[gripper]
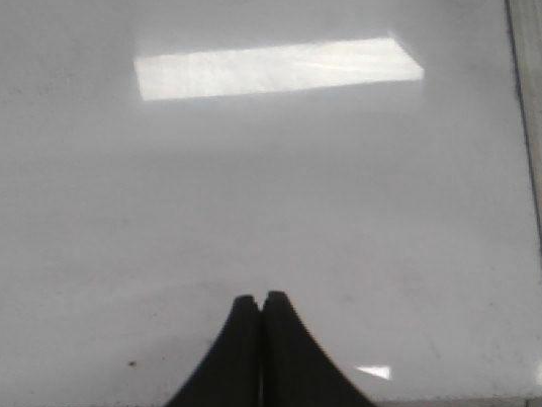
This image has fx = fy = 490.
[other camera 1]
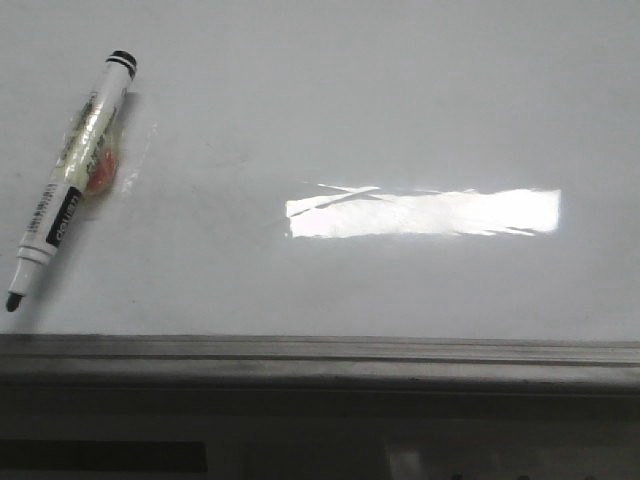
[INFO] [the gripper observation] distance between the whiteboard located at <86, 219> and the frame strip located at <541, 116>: 147 millimeters
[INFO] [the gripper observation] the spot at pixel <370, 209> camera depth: 156 millimeters
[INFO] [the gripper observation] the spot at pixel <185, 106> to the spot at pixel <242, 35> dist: 31 millimeters
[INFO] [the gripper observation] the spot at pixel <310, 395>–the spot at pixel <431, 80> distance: 123 millimeters
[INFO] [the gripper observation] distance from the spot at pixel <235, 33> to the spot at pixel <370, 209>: 74 millimeters
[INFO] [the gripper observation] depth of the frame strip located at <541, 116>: 159 millimeters
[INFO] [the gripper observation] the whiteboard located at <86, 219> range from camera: 155 millimeters
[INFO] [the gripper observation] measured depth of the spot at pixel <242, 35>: 166 millimeters
